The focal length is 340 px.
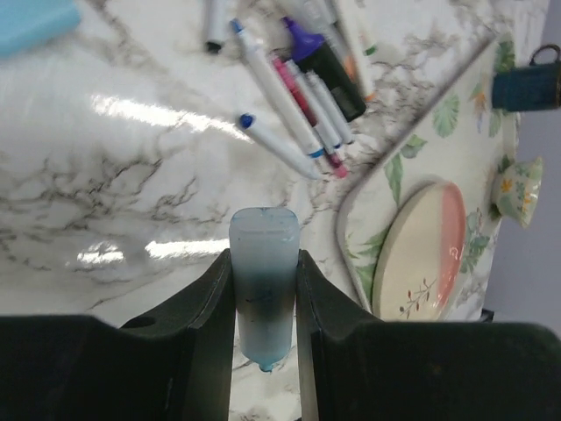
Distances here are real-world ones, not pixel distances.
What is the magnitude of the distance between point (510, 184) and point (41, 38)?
620 millimetres

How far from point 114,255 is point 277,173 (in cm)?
12.2

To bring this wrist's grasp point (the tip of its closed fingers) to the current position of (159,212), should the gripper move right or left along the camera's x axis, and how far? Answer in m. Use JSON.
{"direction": "left", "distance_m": 0.064}

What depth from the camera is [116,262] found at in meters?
0.18

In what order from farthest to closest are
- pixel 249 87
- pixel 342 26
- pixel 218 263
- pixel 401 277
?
pixel 401 277 → pixel 342 26 → pixel 249 87 → pixel 218 263

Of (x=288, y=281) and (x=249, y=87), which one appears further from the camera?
(x=249, y=87)

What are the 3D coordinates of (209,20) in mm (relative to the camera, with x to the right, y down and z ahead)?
(-41, -109, 191)

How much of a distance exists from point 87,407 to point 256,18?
0.753 ft

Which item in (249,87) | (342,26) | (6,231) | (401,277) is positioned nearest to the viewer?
(6,231)

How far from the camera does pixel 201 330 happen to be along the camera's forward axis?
0.239 feet

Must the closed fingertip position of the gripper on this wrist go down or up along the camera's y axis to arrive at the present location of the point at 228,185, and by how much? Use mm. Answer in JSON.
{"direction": "up", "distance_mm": 38}

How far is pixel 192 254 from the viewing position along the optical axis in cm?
21.6

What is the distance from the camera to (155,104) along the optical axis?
18.3cm

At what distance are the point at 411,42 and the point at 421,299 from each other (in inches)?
11.90

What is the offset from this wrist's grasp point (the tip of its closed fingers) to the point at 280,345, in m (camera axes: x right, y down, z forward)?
(0.006, 0.038, 0.001)

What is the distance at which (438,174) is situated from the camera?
1.389 ft

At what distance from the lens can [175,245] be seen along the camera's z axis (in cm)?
20.7

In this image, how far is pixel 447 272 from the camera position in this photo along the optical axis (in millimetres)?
476

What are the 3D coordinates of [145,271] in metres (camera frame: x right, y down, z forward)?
(-0.079, 0.033, 0.197)

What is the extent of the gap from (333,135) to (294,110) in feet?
0.16

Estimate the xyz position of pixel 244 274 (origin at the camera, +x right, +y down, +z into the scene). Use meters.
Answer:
(-0.014, 0.022, 0.127)

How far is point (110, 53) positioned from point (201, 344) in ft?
0.51

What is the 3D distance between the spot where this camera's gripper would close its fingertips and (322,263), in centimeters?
16.6

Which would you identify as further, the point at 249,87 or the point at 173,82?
the point at 249,87

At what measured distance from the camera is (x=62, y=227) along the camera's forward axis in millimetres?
164

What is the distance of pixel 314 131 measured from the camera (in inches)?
10.29

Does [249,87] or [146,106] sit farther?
[249,87]
